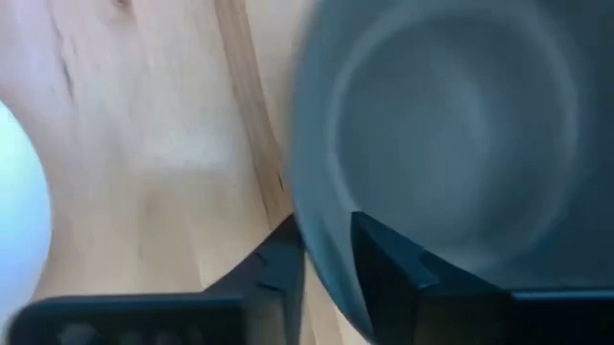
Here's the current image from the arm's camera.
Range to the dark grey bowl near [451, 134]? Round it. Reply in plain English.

From where the picture was taken, the dark grey bowl near [451, 134] is about 14cm away.

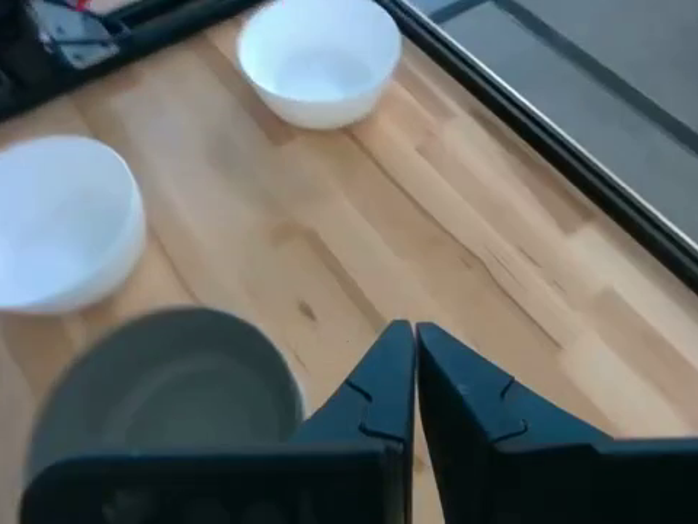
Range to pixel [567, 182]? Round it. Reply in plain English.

From where the picture was taken, pixel [567, 182] is about 45cm away.

